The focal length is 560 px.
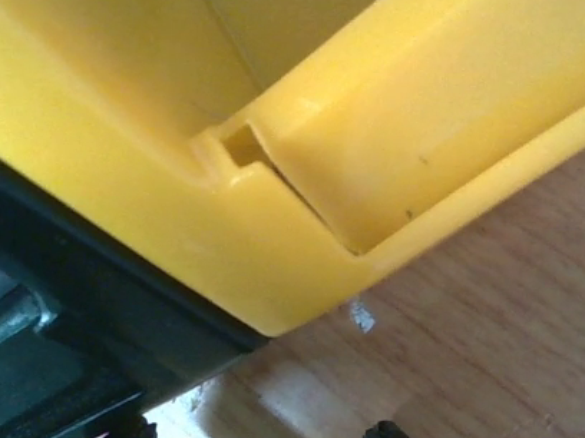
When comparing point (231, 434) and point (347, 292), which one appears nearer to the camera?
point (347, 292)

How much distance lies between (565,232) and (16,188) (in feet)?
0.253

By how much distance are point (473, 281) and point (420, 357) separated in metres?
0.015

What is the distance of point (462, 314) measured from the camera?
92mm

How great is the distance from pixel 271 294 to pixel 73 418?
33 millimetres

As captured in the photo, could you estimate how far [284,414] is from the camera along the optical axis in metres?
0.101

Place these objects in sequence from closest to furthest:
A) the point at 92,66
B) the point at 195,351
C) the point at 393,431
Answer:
the point at 92,66, the point at 195,351, the point at 393,431

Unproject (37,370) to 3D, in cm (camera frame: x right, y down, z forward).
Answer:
(-3.0, 1.8, 6.4)

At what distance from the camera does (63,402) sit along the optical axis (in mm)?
68

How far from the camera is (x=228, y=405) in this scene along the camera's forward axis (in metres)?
0.104

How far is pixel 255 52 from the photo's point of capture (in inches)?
3.74

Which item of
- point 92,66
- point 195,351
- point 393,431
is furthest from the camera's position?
point 393,431

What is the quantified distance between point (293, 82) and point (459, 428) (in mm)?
67

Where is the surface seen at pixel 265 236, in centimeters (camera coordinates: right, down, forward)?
(-0.3, 0.2, 5.6)

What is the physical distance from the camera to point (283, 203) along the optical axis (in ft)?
0.176

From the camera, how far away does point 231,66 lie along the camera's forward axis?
0.280ft

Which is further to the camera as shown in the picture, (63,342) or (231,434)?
(231,434)

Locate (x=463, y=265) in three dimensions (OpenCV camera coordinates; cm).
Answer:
(2.8, 0.8, 9.2)

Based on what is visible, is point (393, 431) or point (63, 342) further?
point (393, 431)

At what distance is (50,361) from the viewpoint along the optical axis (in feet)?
0.209

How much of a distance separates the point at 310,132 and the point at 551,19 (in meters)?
0.023

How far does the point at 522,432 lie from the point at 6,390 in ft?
0.253

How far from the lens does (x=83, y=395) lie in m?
0.068
